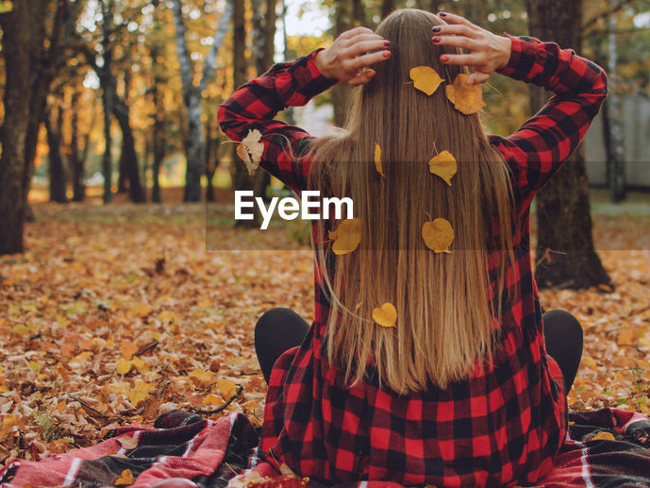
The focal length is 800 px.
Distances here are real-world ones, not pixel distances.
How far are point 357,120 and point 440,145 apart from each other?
27cm

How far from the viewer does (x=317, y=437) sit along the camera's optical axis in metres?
2.61

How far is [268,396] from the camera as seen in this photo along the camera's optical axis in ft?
9.19

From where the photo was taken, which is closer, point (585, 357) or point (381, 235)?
point (381, 235)

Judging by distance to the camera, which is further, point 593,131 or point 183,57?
point 593,131

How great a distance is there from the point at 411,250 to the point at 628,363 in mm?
2972

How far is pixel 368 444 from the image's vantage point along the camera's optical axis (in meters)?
2.53

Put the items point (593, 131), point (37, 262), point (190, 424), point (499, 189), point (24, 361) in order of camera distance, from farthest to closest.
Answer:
1. point (593, 131)
2. point (37, 262)
3. point (24, 361)
4. point (190, 424)
5. point (499, 189)

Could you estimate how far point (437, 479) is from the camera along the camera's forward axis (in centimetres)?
249

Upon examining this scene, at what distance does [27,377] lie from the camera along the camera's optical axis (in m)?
4.29

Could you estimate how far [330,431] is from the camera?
8.40 feet

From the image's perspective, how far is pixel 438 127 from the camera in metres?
2.20

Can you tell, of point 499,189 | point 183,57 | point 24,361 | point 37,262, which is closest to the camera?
point 499,189

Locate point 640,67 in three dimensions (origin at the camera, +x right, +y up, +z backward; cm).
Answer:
(1000, 559, -2449)

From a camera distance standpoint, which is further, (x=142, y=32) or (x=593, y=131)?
(x=593, y=131)

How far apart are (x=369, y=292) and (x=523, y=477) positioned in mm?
853

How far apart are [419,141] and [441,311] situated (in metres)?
0.51

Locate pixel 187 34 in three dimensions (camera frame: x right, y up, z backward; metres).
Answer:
(-4.16, 6.37, -24.41)

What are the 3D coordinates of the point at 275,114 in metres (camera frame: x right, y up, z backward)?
(-0.16, 0.43, -2.67)

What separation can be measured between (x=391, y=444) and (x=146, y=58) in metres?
26.6

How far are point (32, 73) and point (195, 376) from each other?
7232mm

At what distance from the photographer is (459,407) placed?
244 cm

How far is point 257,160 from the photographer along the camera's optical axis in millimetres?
2530
